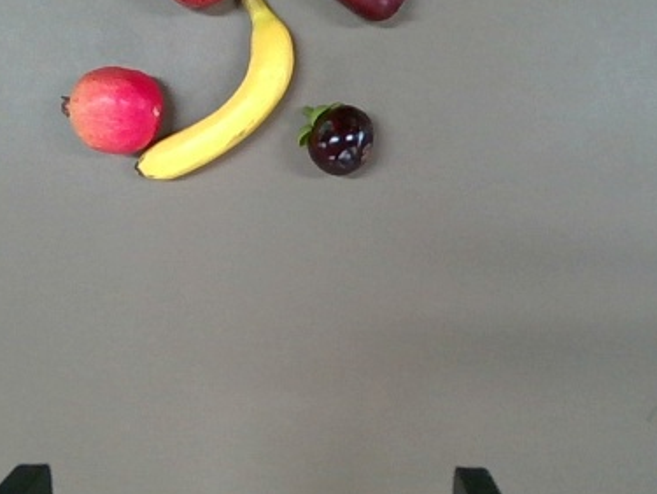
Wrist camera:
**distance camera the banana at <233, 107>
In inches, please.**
23.1in

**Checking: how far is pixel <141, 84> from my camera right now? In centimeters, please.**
57.3cm

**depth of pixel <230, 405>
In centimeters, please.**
67.2cm

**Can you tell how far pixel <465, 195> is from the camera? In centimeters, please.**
63.9cm

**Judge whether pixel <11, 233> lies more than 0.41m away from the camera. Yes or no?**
yes

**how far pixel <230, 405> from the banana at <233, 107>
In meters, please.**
0.292m

